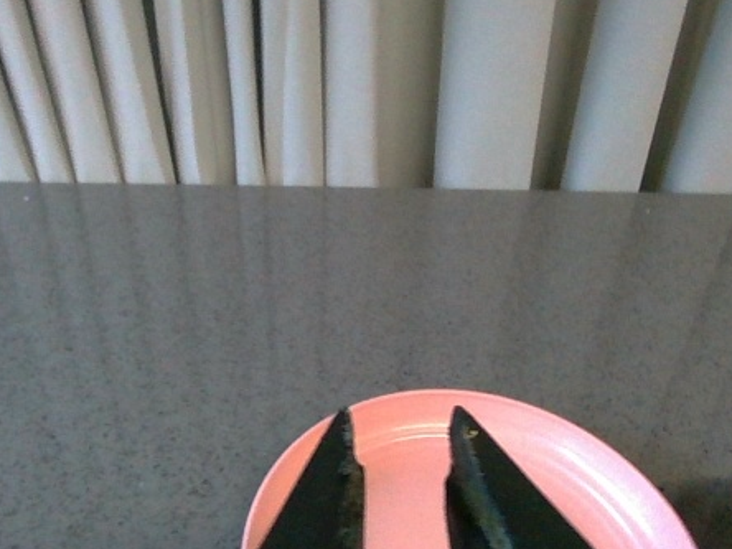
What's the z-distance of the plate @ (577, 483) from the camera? That's 33.0 centimetres.
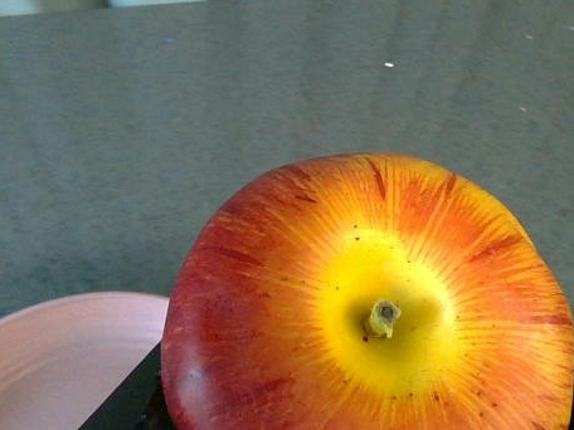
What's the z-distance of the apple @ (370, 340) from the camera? That's 7.2 centimetres.
